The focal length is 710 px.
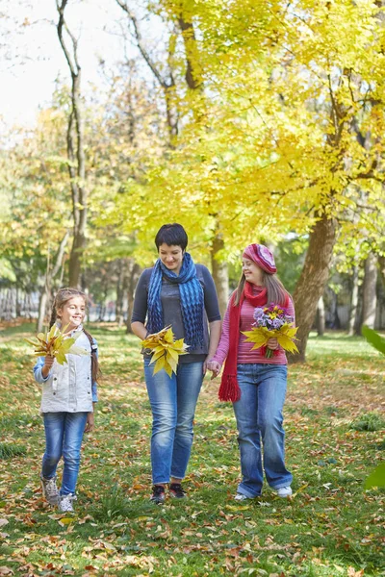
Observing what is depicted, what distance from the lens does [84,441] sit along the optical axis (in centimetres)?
823

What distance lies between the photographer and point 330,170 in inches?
498

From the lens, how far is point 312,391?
12914 mm

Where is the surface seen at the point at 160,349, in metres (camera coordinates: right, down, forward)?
(-0.23, 0.44, 5.16)

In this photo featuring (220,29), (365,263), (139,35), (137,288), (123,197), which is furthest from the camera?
(365,263)

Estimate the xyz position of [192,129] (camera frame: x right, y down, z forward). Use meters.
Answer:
(-0.01, -3.43, 15.36)

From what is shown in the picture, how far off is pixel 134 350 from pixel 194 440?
1315 centimetres

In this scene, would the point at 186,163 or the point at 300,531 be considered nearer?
the point at 300,531

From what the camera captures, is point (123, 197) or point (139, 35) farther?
point (139, 35)

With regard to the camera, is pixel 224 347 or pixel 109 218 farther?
pixel 109 218

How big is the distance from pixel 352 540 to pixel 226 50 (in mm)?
11019

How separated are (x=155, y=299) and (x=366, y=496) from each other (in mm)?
2294

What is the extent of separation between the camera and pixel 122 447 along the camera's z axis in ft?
26.1

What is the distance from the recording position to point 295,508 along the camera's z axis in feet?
17.6

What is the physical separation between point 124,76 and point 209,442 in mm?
24476

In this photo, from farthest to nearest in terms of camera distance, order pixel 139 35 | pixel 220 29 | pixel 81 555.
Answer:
pixel 139 35 > pixel 220 29 > pixel 81 555

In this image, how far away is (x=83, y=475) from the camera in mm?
6594

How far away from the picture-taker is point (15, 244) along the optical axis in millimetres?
31062

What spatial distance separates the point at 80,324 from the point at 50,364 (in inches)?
18.4

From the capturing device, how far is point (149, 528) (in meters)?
4.84

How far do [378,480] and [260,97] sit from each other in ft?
39.9

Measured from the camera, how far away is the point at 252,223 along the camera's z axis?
45.8 feet

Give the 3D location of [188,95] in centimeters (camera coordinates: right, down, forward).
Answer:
(-9, -398, 1470)
